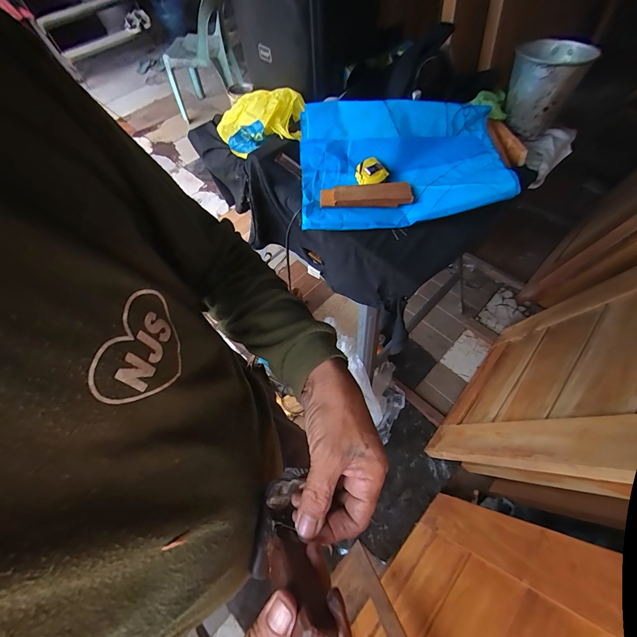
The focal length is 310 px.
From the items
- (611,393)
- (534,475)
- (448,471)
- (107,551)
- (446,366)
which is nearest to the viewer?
(107,551)

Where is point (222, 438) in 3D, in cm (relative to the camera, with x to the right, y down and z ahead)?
(-8.0, 10.0, 25.6)

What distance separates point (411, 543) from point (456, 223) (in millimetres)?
1031

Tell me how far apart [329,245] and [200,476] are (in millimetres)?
552

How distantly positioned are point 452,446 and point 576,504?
0.321 metres

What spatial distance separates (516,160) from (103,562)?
86.9 cm

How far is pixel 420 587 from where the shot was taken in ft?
2.829

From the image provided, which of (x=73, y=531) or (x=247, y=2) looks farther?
(x=247, y=2)

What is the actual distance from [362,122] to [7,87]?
2.069 ft

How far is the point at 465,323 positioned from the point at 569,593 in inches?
42.74

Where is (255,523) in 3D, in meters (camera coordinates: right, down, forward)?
(-0.058, 0.187, 0.279)

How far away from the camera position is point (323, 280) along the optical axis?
3.012ft

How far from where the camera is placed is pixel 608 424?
22.95 inches

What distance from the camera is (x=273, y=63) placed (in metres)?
0.694

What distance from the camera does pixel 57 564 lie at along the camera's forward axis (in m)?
0.142

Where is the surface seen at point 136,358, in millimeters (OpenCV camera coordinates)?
(-109, 24, 183)

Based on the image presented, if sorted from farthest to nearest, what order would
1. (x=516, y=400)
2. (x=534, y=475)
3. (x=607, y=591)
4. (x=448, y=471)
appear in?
1. (x=448, y=471)
2. (x=516, y=400)
3. (x=534, y=475)
4. (x=607, y=591)

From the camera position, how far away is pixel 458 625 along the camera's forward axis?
2.211ft

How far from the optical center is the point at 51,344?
145 mm

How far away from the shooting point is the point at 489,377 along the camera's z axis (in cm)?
120.4

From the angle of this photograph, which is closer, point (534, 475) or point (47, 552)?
point (47, 552)

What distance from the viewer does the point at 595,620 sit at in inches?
19.08

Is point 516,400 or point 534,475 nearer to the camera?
point 534,475
